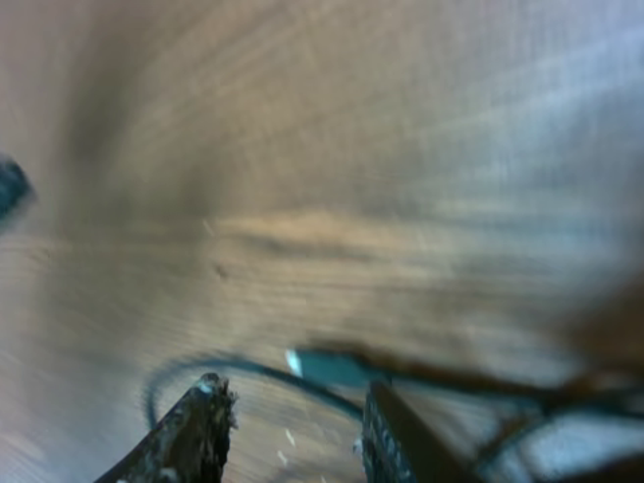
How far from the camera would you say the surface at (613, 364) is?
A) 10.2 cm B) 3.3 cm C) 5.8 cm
A) 10.2 cm

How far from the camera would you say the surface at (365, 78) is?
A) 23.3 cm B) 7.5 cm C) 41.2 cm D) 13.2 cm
D) 13.2 cm

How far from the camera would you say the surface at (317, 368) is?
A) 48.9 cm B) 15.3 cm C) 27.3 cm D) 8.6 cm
B) 15.3 cm

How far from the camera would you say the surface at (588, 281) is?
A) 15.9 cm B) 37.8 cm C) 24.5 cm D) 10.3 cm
D) 10.3 cm

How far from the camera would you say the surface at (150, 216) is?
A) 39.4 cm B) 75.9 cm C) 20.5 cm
C) 20.5 cm

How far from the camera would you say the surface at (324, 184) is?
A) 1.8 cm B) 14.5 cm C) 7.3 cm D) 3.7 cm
B) 14.5 cm

